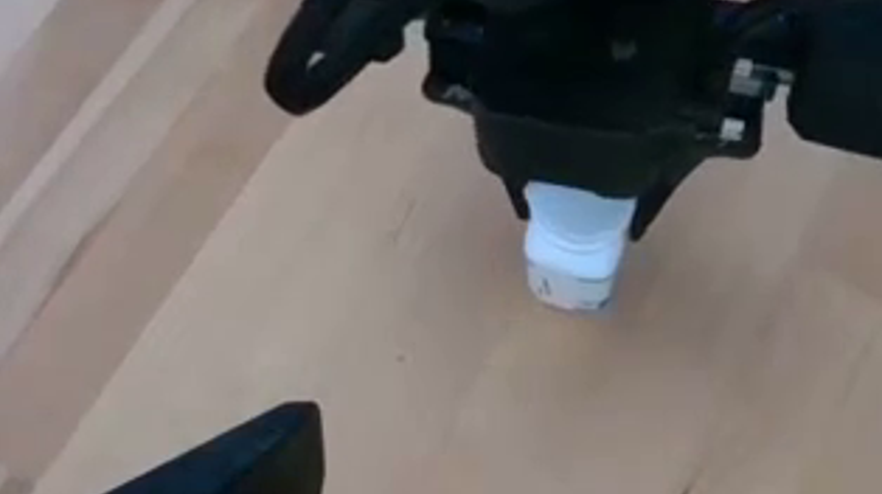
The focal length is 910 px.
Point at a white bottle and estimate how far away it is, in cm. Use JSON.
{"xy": [574, 245], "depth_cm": 33.0}
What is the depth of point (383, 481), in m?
0.382
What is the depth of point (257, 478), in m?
0.088
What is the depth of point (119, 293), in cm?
41.0
